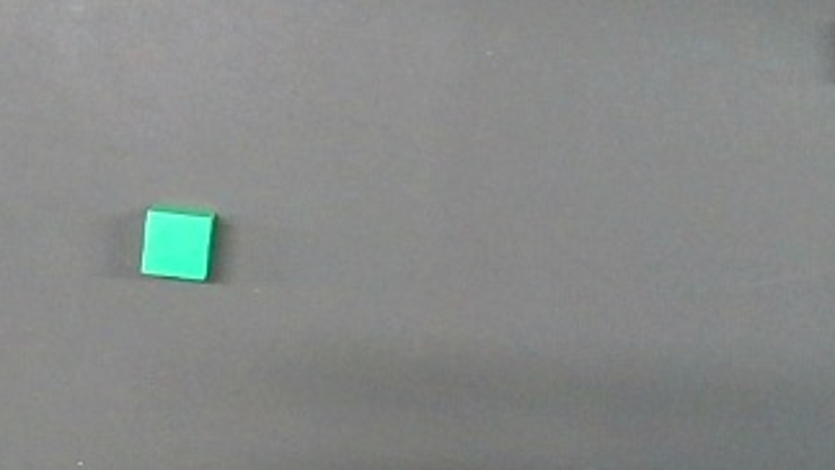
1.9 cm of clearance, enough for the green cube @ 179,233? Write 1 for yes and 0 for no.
0
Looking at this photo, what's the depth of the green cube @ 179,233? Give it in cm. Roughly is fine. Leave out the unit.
56
